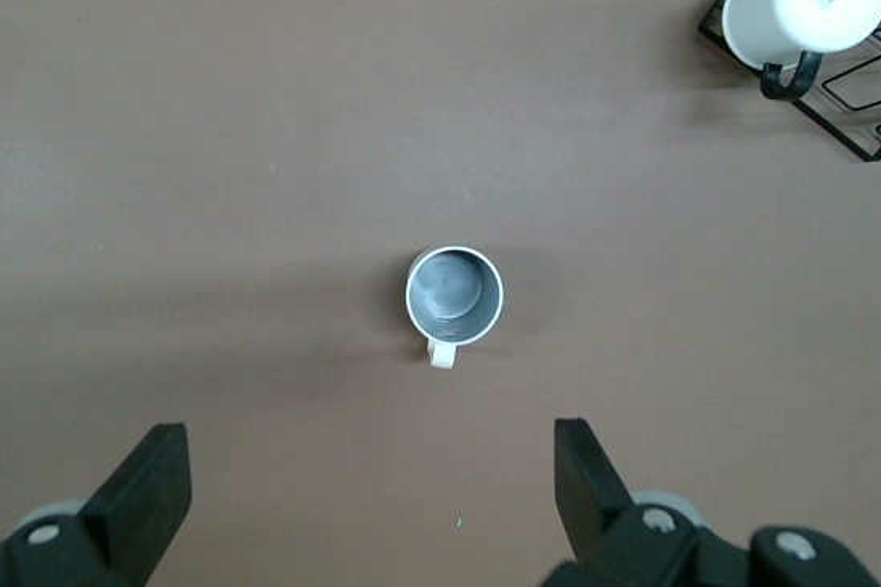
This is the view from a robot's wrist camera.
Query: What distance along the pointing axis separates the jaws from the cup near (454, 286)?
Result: 438mm
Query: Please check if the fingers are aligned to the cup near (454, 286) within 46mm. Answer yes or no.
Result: no
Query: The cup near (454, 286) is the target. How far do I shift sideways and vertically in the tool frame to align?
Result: right by 54mm / down by 71mm
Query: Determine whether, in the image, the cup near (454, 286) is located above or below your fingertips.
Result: above
